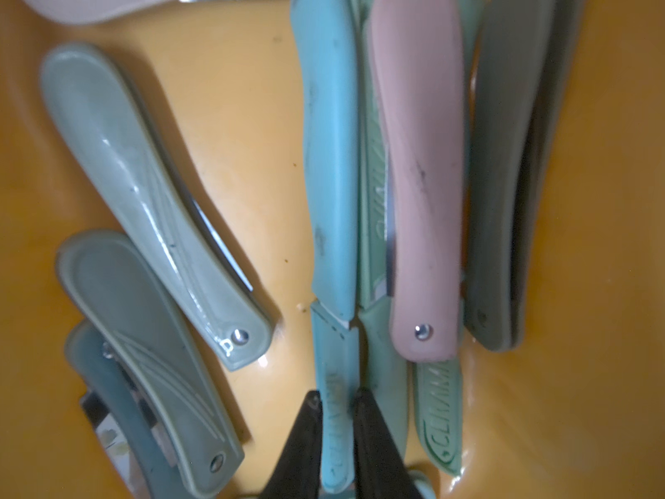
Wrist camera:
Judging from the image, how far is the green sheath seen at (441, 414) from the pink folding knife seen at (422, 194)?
roughly 8.2 centimeters
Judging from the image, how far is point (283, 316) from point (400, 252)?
roughly 5.1 centimeters
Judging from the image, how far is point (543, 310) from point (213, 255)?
roughly 10.6 centimeters
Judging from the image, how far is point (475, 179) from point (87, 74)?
roughly 10.8 centimeters
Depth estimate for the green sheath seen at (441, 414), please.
roughly 10.7 centimeters
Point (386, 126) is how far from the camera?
roughly 6.7 centimeters
